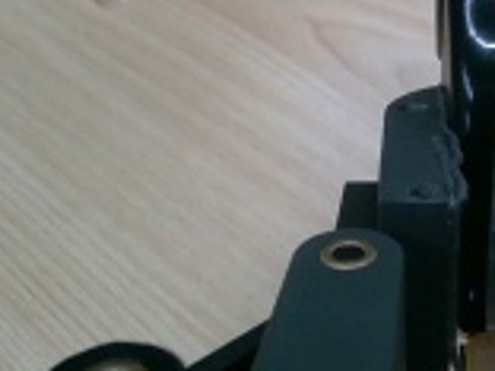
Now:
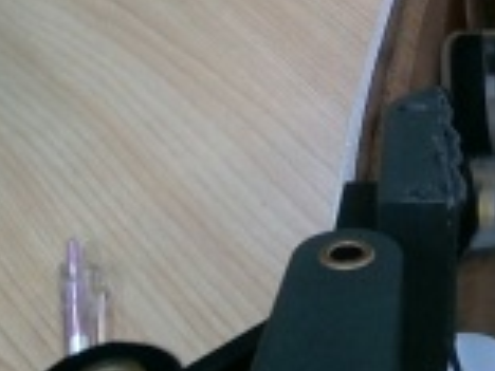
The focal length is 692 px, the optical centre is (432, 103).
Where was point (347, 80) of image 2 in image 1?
out of view
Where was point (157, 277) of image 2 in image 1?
out of view
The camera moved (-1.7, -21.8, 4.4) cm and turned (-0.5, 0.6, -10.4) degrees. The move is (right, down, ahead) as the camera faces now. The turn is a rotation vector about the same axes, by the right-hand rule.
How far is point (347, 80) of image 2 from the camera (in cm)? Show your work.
In image 1: out of view, so can't triangulate
Estimated depth ≈ 29.0 cm
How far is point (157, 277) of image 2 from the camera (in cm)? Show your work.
In image 1: out of view, so can't triangulate
Estimated depth ≈ 24.4 cm
